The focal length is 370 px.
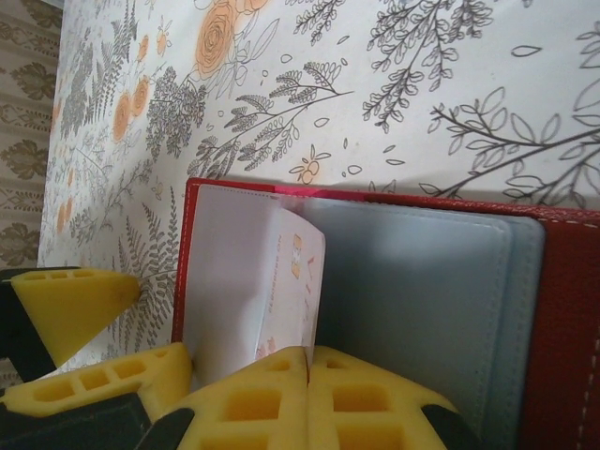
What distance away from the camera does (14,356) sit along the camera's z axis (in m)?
0.19

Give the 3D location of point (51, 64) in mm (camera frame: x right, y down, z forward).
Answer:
(-448, -286, 644)

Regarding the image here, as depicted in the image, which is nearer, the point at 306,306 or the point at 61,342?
the point at 306,306

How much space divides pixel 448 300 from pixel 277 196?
7.0 centimetres

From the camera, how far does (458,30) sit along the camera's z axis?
9.0 centimetres

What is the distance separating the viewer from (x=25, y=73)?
0.62 metres

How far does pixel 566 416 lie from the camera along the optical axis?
0.06 m

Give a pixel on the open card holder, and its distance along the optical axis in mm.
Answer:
(422, 281), 82 mm

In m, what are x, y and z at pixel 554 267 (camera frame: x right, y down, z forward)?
(0.045, 0.008, 0.065)

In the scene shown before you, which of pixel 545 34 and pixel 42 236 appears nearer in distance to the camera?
pixel 545 34

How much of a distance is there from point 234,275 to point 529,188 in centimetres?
10.1

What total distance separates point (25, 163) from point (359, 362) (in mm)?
714

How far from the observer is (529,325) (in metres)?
0.07

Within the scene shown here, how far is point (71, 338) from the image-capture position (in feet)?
0.68

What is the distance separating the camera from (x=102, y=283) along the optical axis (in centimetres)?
20.9

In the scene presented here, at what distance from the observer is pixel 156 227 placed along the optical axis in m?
0.22

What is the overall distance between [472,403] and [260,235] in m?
0.08

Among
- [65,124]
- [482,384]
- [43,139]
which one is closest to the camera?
[482,384]
